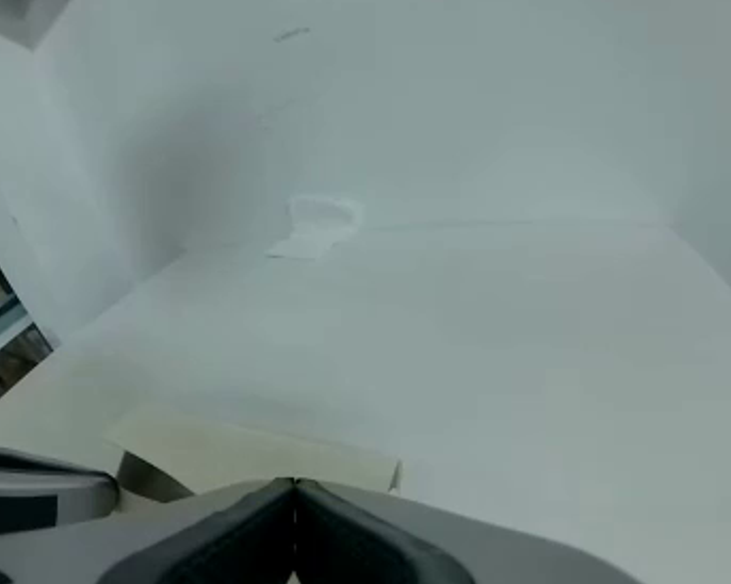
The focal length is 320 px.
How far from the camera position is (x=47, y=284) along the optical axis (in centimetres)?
49.0

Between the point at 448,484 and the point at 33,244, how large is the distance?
80.6cm

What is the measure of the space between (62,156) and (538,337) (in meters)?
0.90

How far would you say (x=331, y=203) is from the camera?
0.46 meters

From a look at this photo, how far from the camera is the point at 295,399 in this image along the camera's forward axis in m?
0.22

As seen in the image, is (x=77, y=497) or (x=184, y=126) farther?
(x=184, y=126)

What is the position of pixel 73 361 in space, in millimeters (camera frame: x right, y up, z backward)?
(-381, -87, -312)

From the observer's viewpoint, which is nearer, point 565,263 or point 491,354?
point 491,354

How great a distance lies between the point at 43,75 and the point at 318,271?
30.31 inches

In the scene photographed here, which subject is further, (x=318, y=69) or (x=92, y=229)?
(x=92, y=229)

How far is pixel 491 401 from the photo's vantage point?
0.19m

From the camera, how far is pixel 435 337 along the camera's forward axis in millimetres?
253

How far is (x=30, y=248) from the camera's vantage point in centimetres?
44.7

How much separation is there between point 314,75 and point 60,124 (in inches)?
24.05

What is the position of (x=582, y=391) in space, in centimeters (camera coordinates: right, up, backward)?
(13.9, -5.9, -18.5)

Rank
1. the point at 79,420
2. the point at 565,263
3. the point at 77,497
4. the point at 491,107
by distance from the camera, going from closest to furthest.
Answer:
the point at 77,497
the point at 79,420
the point at 565,263
the point at 491,107

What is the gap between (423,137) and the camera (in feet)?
1.26

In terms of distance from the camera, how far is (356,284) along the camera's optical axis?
0.35m

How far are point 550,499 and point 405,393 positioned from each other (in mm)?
106

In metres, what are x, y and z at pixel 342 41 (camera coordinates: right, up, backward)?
(-0.017, 0.304, -0.341)

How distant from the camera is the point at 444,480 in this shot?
0.506 feet

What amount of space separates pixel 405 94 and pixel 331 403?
0.35m

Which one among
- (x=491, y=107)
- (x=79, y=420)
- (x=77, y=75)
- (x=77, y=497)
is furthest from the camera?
(x=77, y=75)
